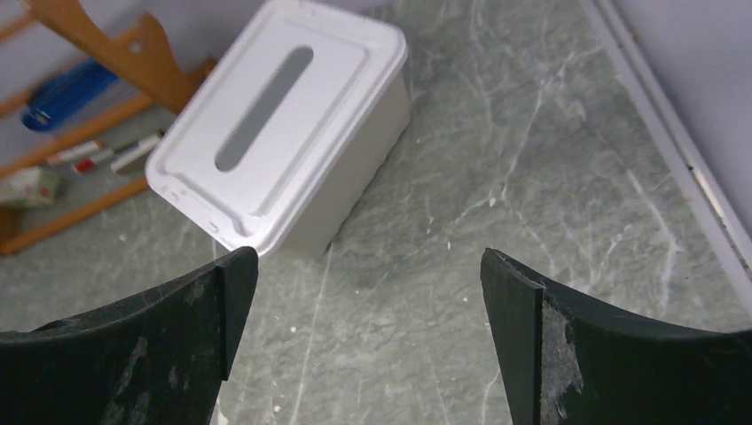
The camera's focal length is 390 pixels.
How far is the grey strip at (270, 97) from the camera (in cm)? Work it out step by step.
Actual span: about 17.2 cm
Opposite edges: (219, 170), (307, 46)
Apparent span = sqrt((307 - 219)^2 + (170 - 46)^2) = 152 px
Depth = focal length * actual span / apparent span = 390 * 17.2 / 152 = 44.1 cm
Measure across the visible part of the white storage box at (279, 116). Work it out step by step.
Actual span: about 23.2 cm
Opposite edges: (214, 70), (370, 179)
Apparent span = sqrt((370 - 214)^2 + (179 - 70)^2) = 190 px
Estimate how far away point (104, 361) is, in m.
0.070
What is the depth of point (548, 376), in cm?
9.0
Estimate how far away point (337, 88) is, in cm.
40.3
